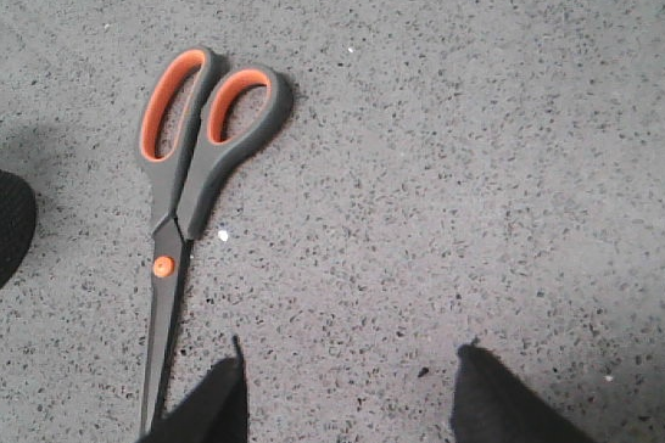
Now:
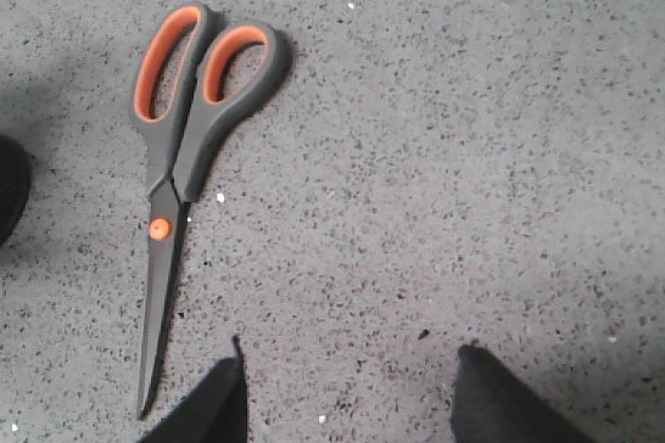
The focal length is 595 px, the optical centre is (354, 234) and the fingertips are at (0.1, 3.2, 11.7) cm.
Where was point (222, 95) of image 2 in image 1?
[225, 135]
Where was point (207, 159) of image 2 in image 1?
[210, 198]
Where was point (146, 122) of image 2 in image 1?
[151, 161]
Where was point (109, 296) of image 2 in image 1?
[112, 333]
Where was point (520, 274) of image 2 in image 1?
[517, 312]
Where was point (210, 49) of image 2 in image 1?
[214, 91]
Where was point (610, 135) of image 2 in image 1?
[603, 176]
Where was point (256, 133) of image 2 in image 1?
[258, 172]
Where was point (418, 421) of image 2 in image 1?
out of view
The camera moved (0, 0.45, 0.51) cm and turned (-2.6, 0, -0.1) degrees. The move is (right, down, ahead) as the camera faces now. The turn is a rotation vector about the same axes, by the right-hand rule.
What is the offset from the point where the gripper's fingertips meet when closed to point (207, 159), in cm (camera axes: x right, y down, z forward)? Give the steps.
Same point in image 1: (210, 198)
Lens distortion: small, but there's too little parallax to triangulate reliably
Depth ≈ 27.6 cm
Right of the camera = (x − centre x) × depth / focal length = (207 − 354) × 27.6 / 595 = -6.8 cm
Down from the camera = (y − centre y) × depth / focal length = (159 − 234) × 27.6 / 595 = -3.5 cm
From the fingertips = (right, down, depth) − fingertips = (-6.8, -3.5, 27.6) − (0.1, 3.2, 11.7) = (-6.9, -6.7, 15.9) cm
Is that point where the fingertips would close? no
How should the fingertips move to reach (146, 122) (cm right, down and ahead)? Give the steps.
Same point in image 1: (151, 161)
Lens distortion: small
Corrected for the turn = (151, 161) rotated by (2.6, 0, 0.1) degrees = (150, 133)
Shift in y = 133 − 122 = 11 px
Pixels from centre = 133 − 234 = -101 px
Depth = (focal length × move down − pixels from centre × move ahead) / shift = (595 × 0.45 − (-101) × 0.51) / 11 = (267.75 − (-51.51)) / 11 = 319.26 / 11 = 29.0 cm
Right of the camera = (x − centre x) × depth / focal length = (146 − 354) × 29.0 / 595 = -10.1 cm
Down from the camera = (y − centre y) × depth / focal length = (122 − 234) × 29.0 / 595 = -5.5 cm
From the fingertips = (right, down, depth) − fingertips = (-10.1, -5.5, 29.0) − (0.1, 3.2, 11.7) = (-10.2, -8.7, 17.3) cm
Is that point where the fingertips would close? no
